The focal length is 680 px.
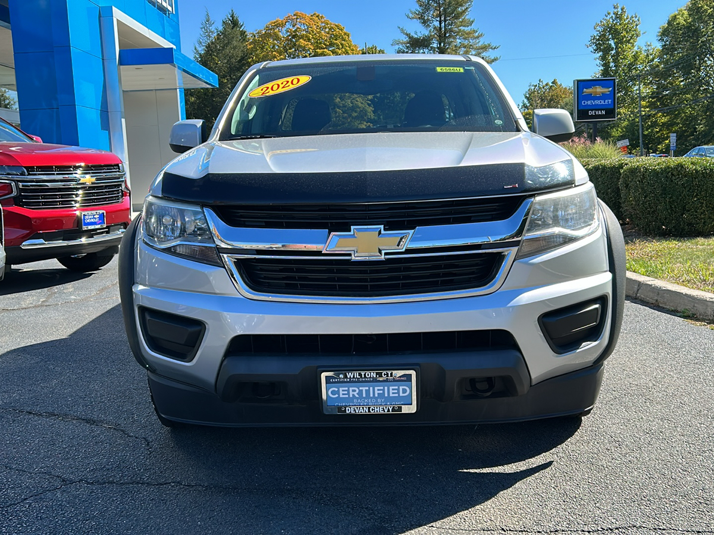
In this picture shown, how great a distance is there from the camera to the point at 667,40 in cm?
6032

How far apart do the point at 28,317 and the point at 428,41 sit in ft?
185

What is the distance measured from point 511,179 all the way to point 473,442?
3.95 ft

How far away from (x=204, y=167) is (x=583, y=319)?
4.91ft

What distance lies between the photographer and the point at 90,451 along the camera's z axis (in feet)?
9.56

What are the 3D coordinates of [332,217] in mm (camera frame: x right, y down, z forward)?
(-84, -170, 2311)

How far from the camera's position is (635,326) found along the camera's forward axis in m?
4.90

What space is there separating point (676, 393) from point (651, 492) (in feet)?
3.82

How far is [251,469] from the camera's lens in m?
2.72

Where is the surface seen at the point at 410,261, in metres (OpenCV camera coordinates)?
(0.18, -0.02, 2.30)

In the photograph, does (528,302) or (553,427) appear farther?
(553,427)

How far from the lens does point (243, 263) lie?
2368mm

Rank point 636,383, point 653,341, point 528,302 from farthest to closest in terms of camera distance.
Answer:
point 653,341 > point 636,383 > point 528,302

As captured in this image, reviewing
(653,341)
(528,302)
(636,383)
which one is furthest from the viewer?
(653,341)

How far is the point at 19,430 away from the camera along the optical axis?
125 inches

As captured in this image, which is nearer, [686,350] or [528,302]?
[528,302]

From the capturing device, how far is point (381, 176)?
2334mm

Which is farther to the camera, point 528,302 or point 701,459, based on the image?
point 701,459

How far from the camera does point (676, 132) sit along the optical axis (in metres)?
61.0

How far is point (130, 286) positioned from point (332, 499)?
110cm

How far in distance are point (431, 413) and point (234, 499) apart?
0.78 meters

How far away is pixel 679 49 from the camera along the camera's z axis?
58.3 meters

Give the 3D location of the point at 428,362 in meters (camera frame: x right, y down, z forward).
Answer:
(0.24, 0.31, 2.26)
